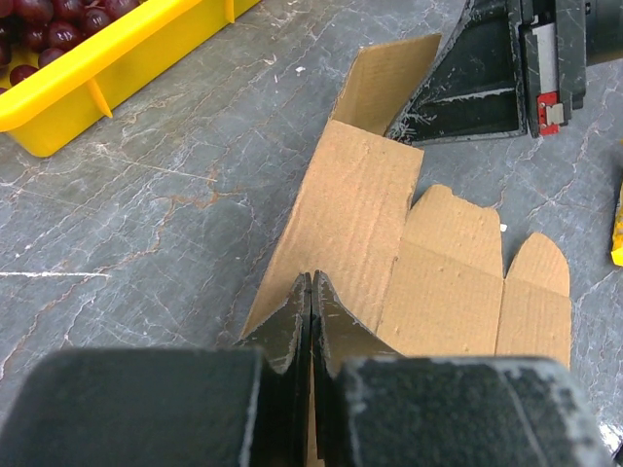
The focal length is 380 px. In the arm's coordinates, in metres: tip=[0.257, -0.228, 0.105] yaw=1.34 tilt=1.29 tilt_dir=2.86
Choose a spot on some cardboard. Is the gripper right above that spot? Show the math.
Cardboard: pixel (419, 272)
Going straight down, the gripper lands at: (289, 327)
Error right in the image ≈ 0.088 m
Error up in the image ≈ 0.038 m
Image right, in the arm's axes = (cos(yaw), sin(yaw)) = (cos(1.34), sin(1.34)) = (0.229, 0.973)
Image up, in the arm's axes = (-sin(yaw), cos(yaw)) = (-0.973, 0.229)
Move = error right * image right + error up * image up = 0.088 * (0.229, 0.973) + 0.038 * (-0.973, 0.229) = (-0.017, 0.094) m
New position = tip + move = (0.257, -0.228) + (-0.017, 0.094) = (0.240, -0.134) m
Distance to move = sqrt((-0.017)^2 + 0.094^2) = 0.096 m
Lined up (within 0.02 m)? 0.096 >= 0.02, so no
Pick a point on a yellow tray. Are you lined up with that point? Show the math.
Yellow tray: pixel (54, 104)
Going straight down, the gripper lands at: (289, 327)
Error right in the image ≈ -0.140 m
Error up in the image ≈ 0.112 m
Image right, in the arm's axes = (cos(yaw), sin(yaw)) = (cos(1.34), sin(1.34)) = (0.229, 0.973)
Image up, in the arm's axes = (-sin(yaw), cos(yaw)) = (-0.973, 0.229)
Move = error right * image right + error up * image up = -0.140 * (0.229, 0.973) + 0.112 * (-0.973, 0.229) = (-0.141, -0.111) m
New position = tip + move = (0.257, -0.228) + (-0.141, -0.111) = (0.116, -0.339) m
Distance to move = sqrt((-0.141)^2 + (-0.111)^2) = 0.179 m
Lined up (within 0.02 m)? 0.179 >= 0.02, so no
